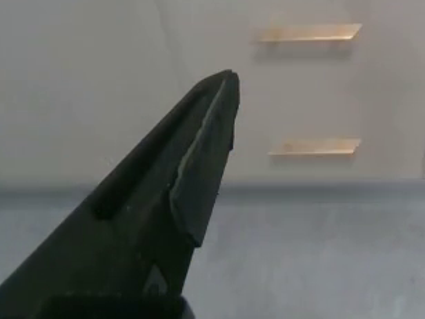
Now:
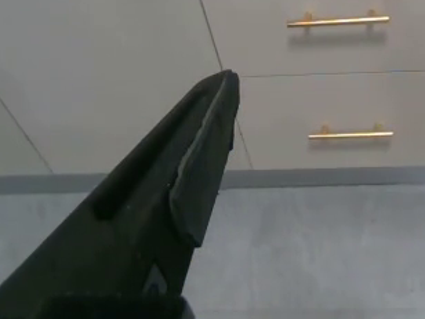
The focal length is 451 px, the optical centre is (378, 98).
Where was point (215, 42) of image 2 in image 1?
[178, 52]
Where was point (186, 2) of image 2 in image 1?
[149, 10]
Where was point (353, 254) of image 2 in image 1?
[313, 271]
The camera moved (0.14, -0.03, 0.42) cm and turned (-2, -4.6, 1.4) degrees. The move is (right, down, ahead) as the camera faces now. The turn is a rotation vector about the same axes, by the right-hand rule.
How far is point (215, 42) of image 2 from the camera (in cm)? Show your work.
Match in image 1: (178, 52)
Lens distortion: small
Corrected for the turn = (178, 52) rotated by (2, 4.6, -1.4) degrees = (218, 42)
Shift in x = 218 - 215 = 3 px, too small to triangulate
Depth ~ 70.7 cm
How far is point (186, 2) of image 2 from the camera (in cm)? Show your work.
Match in image 1: (149, 10)
Lens distortion: small
Corrected for the turn = (149, 10) rotated by (2, 4.6, -1.4) degrees = (189, 2)
Shift in x = 189 - 186 = 3 px, too small to triangulate
Depth ~ 66.3 cm
